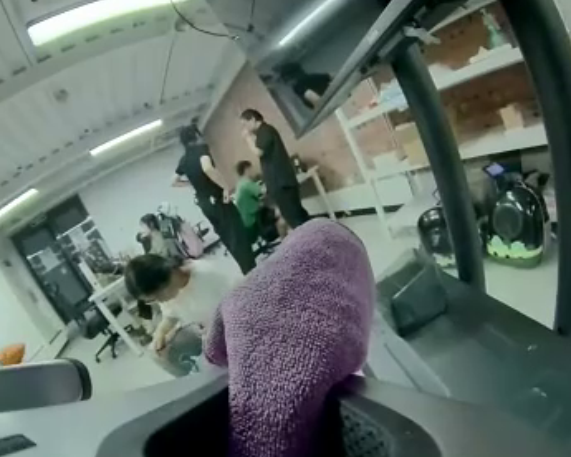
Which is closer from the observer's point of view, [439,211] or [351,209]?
[439,211]

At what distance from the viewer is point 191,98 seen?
413.5 centimetres

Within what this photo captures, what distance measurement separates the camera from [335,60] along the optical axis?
0.898 ft

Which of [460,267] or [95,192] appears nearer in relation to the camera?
[460,267]

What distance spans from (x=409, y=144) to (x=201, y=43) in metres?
3.045

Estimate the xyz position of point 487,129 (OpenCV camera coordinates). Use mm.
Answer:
(1455, -727, 1484)

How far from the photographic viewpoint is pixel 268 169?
2.519 m

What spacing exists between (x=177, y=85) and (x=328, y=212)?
123.24 inches

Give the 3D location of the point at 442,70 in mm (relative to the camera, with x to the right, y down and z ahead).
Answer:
(961, -975, 1267)

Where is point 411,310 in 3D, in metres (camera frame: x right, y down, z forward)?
(0.201, 0.128, 0.363)

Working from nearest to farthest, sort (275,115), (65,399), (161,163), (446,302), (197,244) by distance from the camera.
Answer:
(65,399), (446,302), (197,244), (275,115), (161,163)

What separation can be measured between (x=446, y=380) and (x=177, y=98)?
16.399 feet

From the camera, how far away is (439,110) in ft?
1.092

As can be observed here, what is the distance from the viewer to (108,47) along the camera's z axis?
5.900ft

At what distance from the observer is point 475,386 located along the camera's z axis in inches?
9.24

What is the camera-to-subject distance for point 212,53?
3.218 metres

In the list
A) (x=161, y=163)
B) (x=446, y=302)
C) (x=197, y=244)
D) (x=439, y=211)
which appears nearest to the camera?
(x=446, y=302)

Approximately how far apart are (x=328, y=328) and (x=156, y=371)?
231.7cm

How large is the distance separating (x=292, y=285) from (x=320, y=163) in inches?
130.88

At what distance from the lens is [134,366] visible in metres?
1.972

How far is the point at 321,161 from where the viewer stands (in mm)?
3239

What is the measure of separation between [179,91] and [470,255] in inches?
184.28
